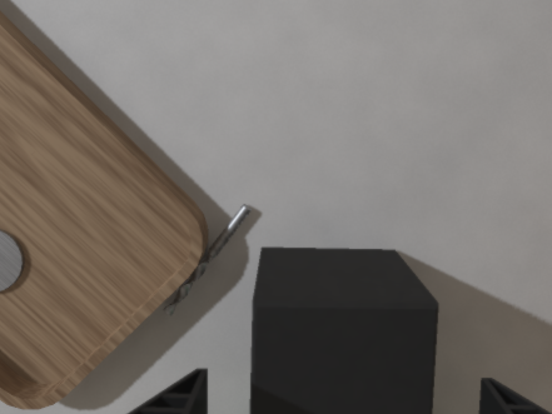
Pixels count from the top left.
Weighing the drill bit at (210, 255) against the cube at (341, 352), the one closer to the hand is the cube.
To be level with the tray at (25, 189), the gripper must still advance 49mm.
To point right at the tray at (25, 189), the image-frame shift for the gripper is up.
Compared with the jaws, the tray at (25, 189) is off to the left.
